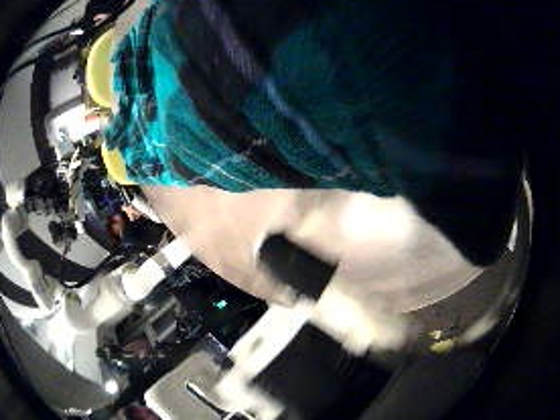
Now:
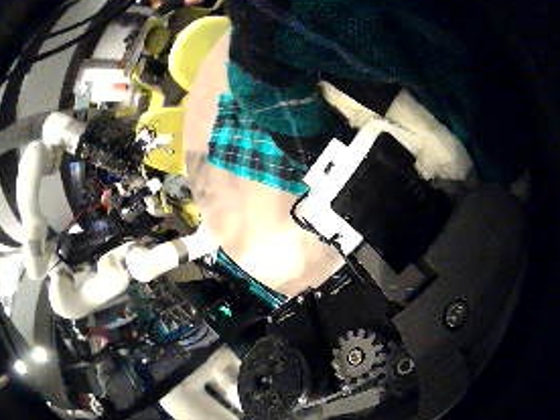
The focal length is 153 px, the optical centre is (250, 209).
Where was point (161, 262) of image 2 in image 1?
[149, 276]
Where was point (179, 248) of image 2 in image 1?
[161, 260]
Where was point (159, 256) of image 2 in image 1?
[145, 272]
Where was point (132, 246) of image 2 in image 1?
[122, 272]
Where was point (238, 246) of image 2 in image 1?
[195, 249]
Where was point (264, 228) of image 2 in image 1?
[198, 231]
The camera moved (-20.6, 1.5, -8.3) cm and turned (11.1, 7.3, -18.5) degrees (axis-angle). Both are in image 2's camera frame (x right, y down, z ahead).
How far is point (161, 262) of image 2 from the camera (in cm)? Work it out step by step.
In image 1: (149, 276)
Lens distortion: too large to triangulate
Depth ≈ 44.2 cm
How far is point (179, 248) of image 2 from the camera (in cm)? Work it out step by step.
In image 1: (161, 260)
Lens distortion: too large to triangulate
Depth ≈ 50.4 cm
